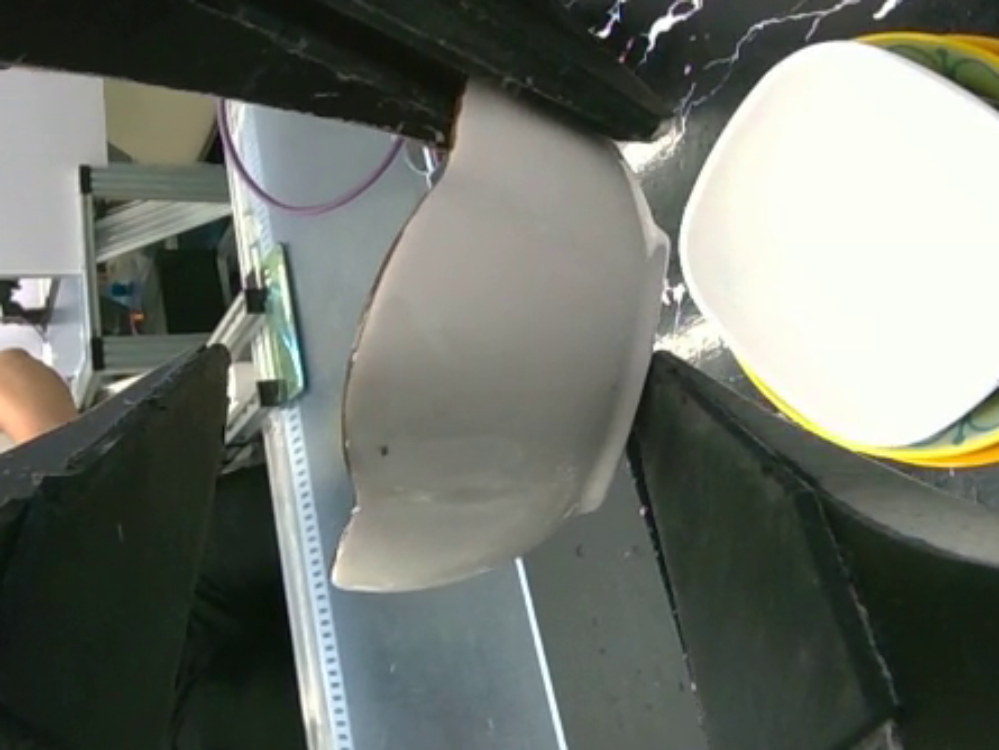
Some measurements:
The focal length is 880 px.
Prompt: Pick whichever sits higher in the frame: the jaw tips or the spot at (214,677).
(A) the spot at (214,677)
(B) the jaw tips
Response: B

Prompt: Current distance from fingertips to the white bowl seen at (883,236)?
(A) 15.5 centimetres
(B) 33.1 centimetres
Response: A

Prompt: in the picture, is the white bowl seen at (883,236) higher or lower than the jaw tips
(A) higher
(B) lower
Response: A

